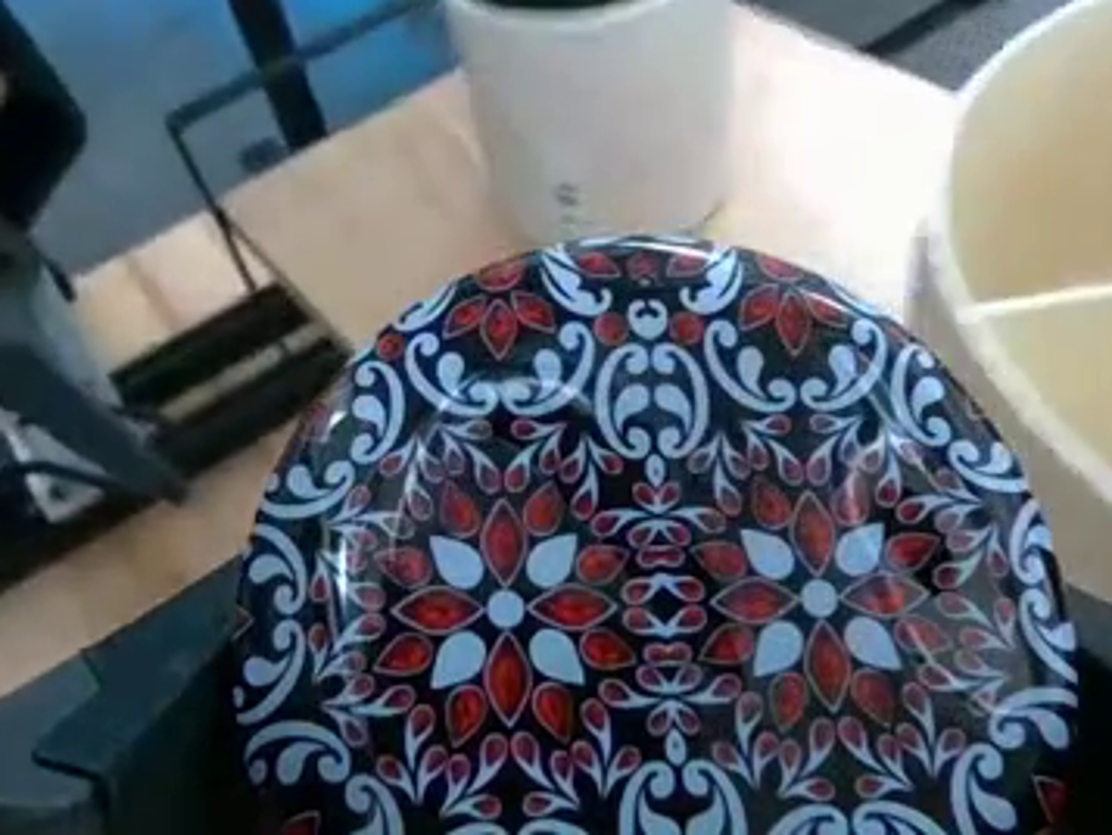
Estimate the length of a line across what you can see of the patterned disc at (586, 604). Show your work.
True span: about 6.0 cm
Edge pixels: (238, 604), (1063, 604)
Apparent span = 1063 - 238 = 825 px
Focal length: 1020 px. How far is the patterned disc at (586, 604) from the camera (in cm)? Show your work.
Distance from the camera = focal length * true span / apparent span = 1020 * 6.0 / 825 = 7.4 cm
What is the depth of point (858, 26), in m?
2.013
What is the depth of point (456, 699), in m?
0.070
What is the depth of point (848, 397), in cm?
7.8
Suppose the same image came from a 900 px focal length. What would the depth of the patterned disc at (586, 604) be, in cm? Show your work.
Distance from the camera = focal length * true span / apparent span = 900 * 6.0 / 825 = 6.5 cm
